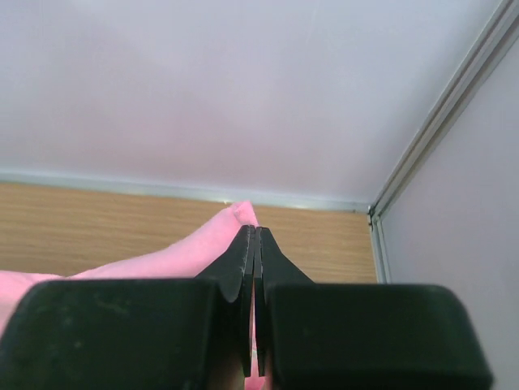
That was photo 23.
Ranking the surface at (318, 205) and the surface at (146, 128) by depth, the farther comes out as the surface at (318, 205).
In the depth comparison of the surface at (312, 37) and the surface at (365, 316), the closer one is the surface at (365, 316).
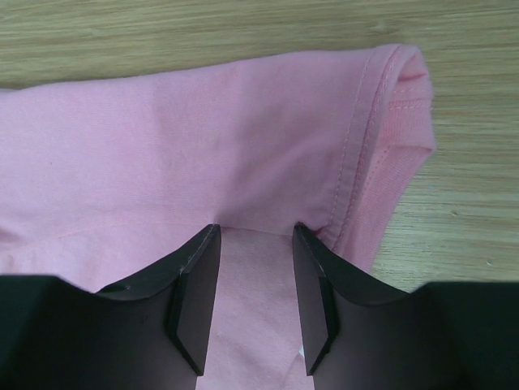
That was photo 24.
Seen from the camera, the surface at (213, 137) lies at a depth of 14.9cm.
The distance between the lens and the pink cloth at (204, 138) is 15.0cm.
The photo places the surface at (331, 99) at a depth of 13.0cm.
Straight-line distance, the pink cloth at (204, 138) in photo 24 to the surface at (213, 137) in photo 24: 0.5cm.
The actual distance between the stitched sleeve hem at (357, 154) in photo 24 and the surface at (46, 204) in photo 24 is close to 16.8cm.
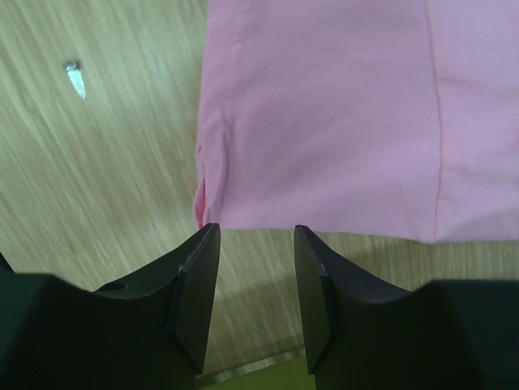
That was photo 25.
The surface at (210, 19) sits 17.5cm from the camera.
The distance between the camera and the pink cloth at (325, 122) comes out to 20.4cm.
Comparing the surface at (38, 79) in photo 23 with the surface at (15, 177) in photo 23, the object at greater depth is the surface at (15, 177) in photo 23.
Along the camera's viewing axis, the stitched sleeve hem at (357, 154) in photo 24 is 13.2cm out.
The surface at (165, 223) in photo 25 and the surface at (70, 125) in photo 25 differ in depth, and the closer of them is the surface at (70, 125) in photo 25.
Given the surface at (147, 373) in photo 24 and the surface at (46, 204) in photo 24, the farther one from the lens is the surface at (46, 204) in photo 24.
